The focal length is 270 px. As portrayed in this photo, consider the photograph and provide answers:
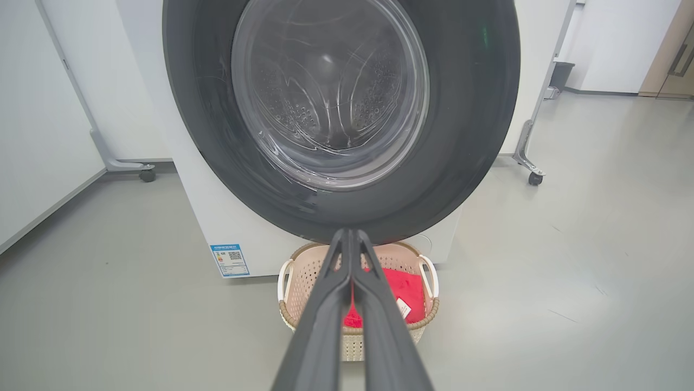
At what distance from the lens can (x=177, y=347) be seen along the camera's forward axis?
0.490 metres

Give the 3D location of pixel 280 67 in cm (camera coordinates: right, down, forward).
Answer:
(-11.8, -24.1, 44.7)

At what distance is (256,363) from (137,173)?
0.973 meters

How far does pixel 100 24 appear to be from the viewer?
29.05 inches

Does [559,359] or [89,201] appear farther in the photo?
[89,201]

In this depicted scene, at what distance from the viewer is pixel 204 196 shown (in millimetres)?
550

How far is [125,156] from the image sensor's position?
971mm

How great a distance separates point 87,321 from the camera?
0.511m

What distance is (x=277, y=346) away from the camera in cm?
50.9

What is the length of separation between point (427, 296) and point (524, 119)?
106.9 centimetres

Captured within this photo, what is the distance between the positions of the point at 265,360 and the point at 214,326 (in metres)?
0.139

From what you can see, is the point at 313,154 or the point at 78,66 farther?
the point at 78,66

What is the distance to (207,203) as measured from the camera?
1.832 feet

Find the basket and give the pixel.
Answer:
(287, 320)

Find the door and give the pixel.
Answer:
(466, 108)

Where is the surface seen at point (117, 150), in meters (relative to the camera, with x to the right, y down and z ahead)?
(-0.874, -0.217, 0.957)

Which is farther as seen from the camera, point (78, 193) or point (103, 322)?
point (78, 193)

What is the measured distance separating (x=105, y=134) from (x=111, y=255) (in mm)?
532

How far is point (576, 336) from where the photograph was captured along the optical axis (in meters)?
0.603
